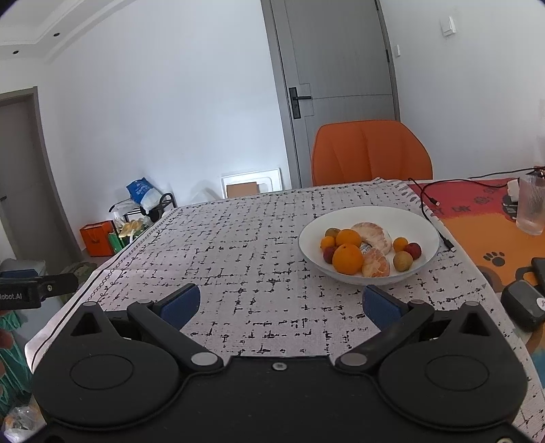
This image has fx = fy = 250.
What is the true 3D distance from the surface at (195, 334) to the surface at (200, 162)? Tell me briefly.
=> Around 183.9 cm.
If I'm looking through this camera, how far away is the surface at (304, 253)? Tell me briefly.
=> It's 33.1 cm away.
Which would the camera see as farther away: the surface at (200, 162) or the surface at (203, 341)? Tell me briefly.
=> I'd go with the surface at (200, 162).
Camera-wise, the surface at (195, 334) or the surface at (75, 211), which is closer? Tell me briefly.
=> the surface at (195, 334)
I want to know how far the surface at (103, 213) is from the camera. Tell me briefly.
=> 215.9 cm from the camera.
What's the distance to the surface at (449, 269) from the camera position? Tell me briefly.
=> Somewhere near 29.0 cm.
